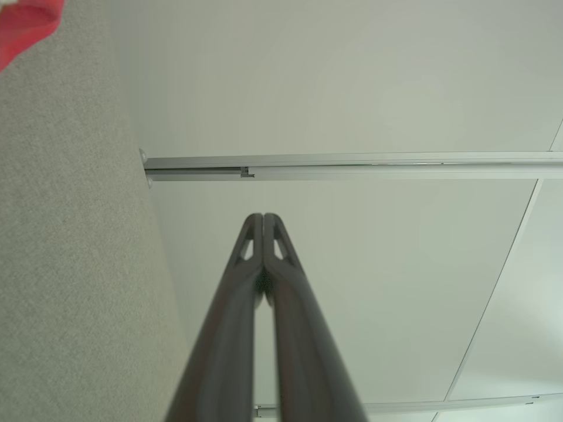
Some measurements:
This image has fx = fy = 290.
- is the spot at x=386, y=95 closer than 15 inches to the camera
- nope
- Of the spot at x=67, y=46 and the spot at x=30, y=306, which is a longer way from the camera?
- the spot at x=67, y=46
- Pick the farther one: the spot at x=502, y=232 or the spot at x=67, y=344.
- the spot at x=502, y=232
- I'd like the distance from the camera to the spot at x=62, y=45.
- approx. 8.7 inches
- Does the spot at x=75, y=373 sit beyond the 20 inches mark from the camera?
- nope
